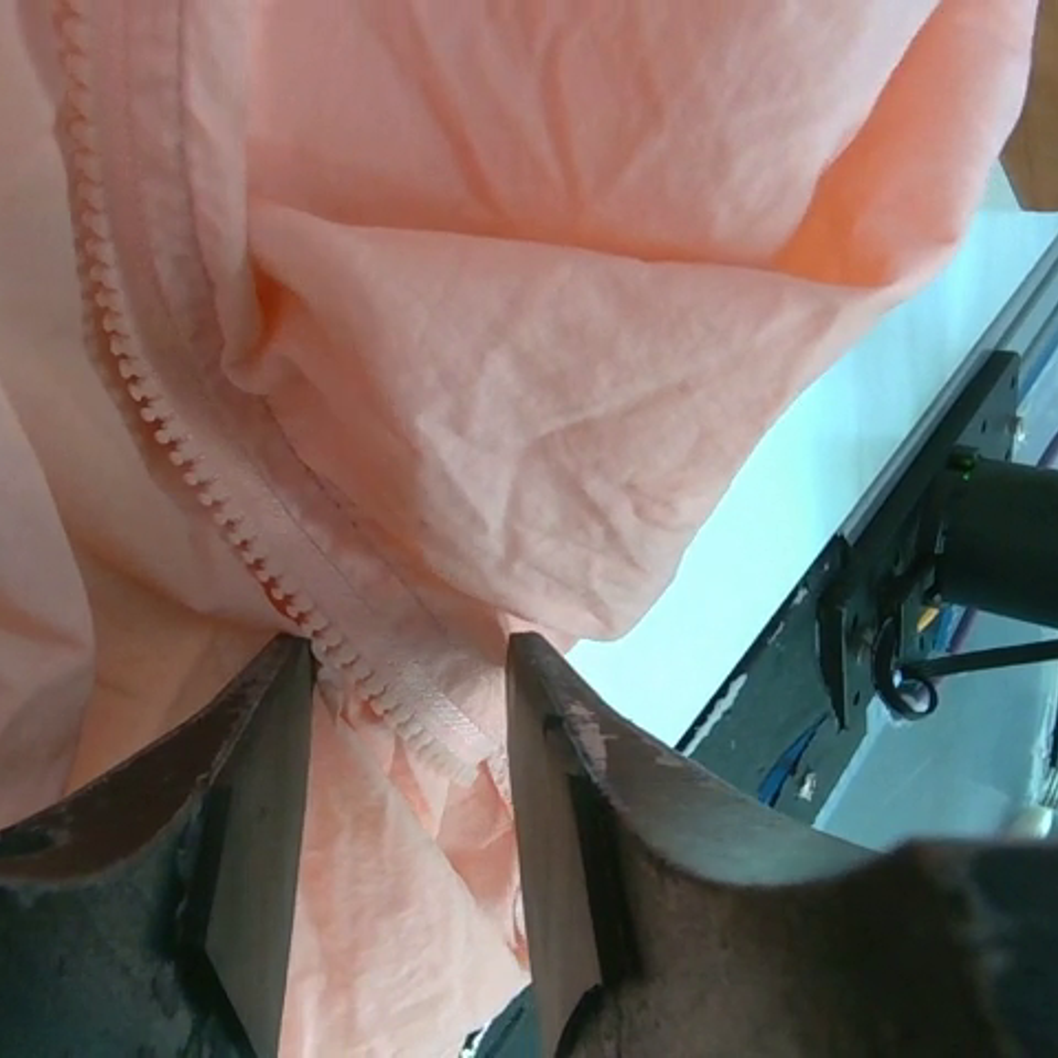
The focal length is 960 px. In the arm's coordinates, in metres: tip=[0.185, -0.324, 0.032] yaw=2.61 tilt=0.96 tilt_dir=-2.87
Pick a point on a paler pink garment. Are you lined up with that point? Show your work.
Paler pink garment: pixel (78, 340)
Going straight down, the gripper lands at: (408, 651)
Error right in the image ≈ -0.045 m
Error up in the image ≈ 0.049 m
Image right, in the arm's axes = (cos(yaw), sin(yaw)) = (cos(2.61), sin(2.61)) = (-0.862, 0.507)
Image up, in the arm's axes = (-sin(yaw), cos(yaw)) = (-0.507, -0.862)
Move = error right × image right + error up × image up = -0.045 × (-0.862, 0.507) + 0.049 × (-0.507, -0.862) = (0.014, -0.065) m
New position = tip + move = (0.185, -0.324) + (0.014, -0.065) = (0.199, -0.389) m
Distance to move = √(0.014² + (-0.065)²) = 0.066 m
Lined up (within 0.02 m)? 0.066 ≥ 0.02, so no
